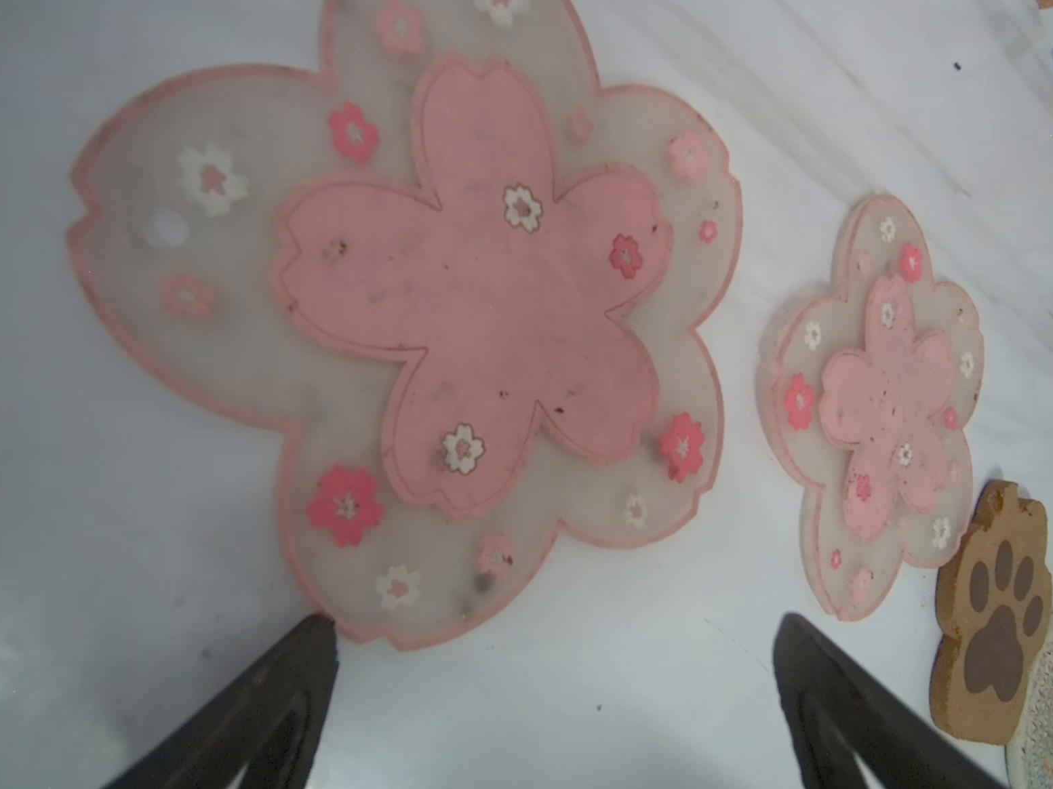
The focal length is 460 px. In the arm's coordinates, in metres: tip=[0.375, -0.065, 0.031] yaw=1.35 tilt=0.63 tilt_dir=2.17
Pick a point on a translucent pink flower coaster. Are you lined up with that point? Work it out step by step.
Translucent pink flower coaster: at (409, 252)
Spot straight below the gripper: (507, 598)
Offset right in the image ≈ -0.024 m
Offset up in the image ≈ 0.078 m
Image right, in the arm's axes = (cos(yaw), sin(yaw)) = (cos(1.35), sin(1.35)) = (0.219, 0.976)
Image up, in the arm's axes = (-sin(yaw), cos(yaw)) = (-0.976, 0.219)
Move = offset right × image right + offset up × image up = -0.024 × (0.219, 0.976) + 0.078 × (-0.976, 0.219) = (-0.081, -0.006) m
New position = tip + move = (0.375, -0.065) + (-0.081, -0.006) = (0.294, -0.071) m
Length of the move = √((-0.081)² + (-0.006)²) = 0.081 m
Lined up (within 0.02 m)? 0.081 ≥ 0.02, so no
